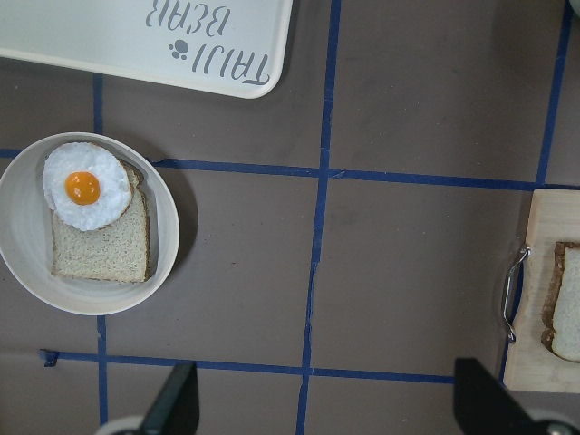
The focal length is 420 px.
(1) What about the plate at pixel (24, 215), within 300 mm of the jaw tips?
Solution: No
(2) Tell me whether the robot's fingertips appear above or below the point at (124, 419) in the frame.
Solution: Above
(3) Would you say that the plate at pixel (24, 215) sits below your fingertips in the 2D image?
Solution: No
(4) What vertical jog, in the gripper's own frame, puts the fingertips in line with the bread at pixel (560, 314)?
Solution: 81 mm down
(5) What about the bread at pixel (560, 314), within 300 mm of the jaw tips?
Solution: No
